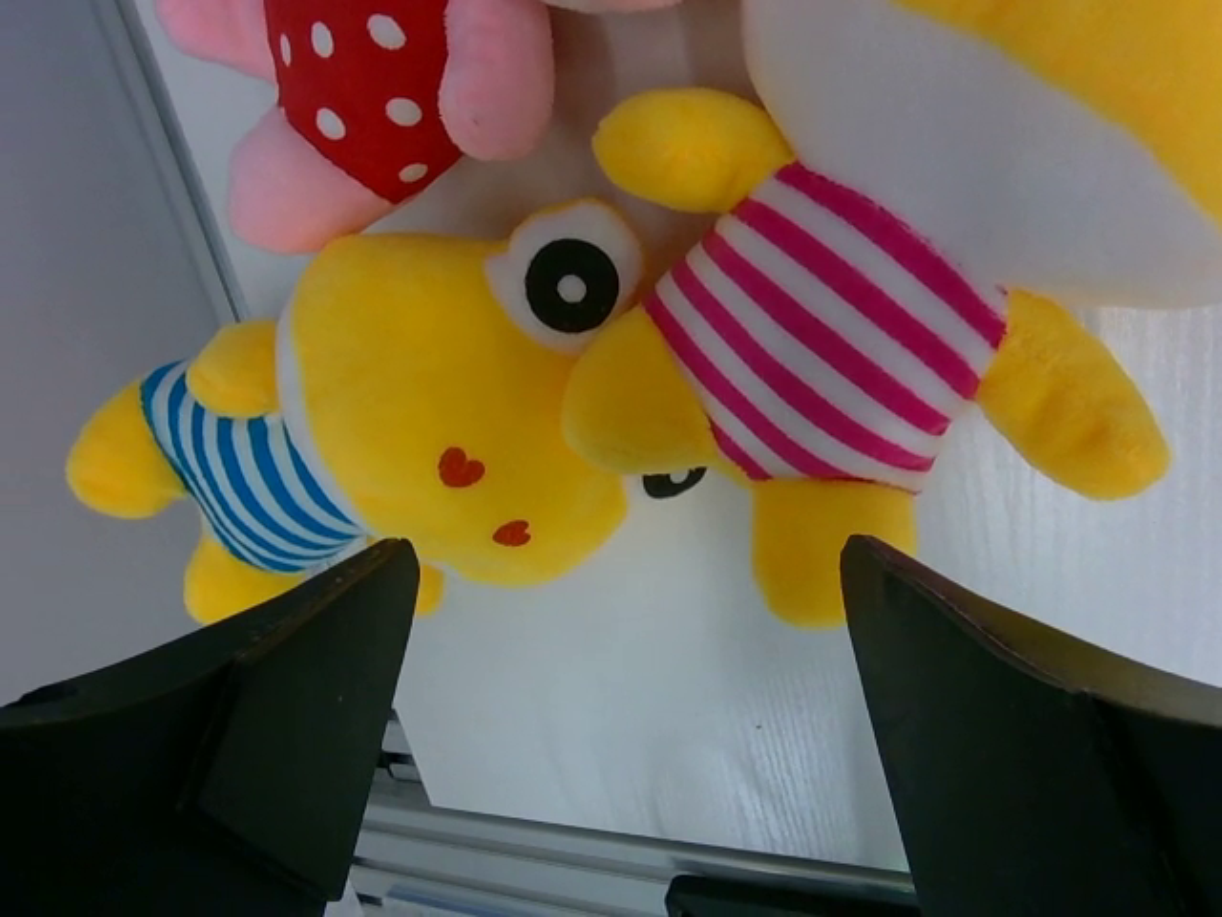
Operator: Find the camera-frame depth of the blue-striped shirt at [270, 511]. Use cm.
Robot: Approximately 24.1cm.
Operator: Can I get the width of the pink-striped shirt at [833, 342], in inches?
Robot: Approximately 2.8in.
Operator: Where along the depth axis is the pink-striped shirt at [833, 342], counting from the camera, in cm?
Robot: Approximately 15.6cm.
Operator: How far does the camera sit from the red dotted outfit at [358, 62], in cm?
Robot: Approximately 18.1cm.
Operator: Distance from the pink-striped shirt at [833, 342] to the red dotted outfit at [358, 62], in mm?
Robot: Approximately 134mm.
